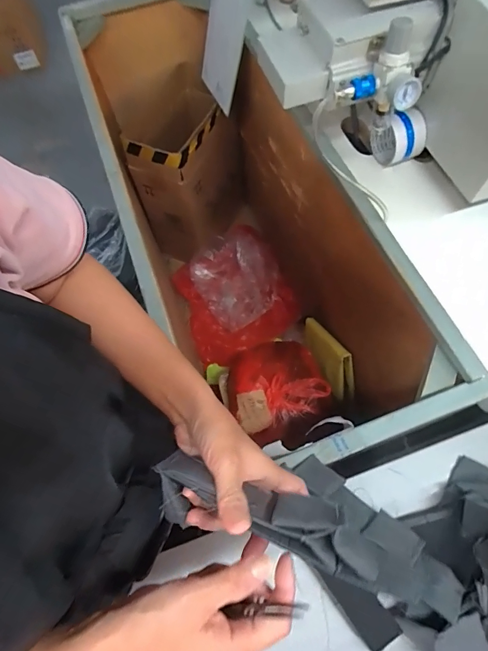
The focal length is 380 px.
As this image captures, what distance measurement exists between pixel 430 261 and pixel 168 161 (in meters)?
0.77

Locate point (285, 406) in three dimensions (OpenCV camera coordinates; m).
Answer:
(0.103, 0.202, 0.956)

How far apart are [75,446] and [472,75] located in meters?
0.73

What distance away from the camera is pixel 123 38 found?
4.149 feet

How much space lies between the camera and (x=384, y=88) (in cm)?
57.8

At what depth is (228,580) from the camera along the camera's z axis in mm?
249

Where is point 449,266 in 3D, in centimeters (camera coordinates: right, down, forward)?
(38.4, -11.0, 71.2)

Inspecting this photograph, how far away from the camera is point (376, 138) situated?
2.501 feet

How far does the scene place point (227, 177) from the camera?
1433mm

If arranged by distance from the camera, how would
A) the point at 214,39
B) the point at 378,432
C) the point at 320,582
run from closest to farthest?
the point at 320,582
the point at 378,432
the point at 214,39

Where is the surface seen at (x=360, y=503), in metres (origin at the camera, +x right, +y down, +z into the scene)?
(0.137, 0.209, 0.451)

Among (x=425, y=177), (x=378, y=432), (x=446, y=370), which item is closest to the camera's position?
(x=378, y=432)

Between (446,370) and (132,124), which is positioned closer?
(446,370)

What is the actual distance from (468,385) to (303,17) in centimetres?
63.6

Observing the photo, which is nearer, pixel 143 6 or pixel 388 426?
pixel 388 426

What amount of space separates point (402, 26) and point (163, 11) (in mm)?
981

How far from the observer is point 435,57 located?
593 millimetres

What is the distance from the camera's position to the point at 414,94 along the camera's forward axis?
559 mm

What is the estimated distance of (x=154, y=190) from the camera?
4.081 ft

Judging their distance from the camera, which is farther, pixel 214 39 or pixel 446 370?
pixel 214 39

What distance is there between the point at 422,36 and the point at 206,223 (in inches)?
35.87

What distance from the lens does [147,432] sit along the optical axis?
39.3cm

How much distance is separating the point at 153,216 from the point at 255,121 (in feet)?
1.63
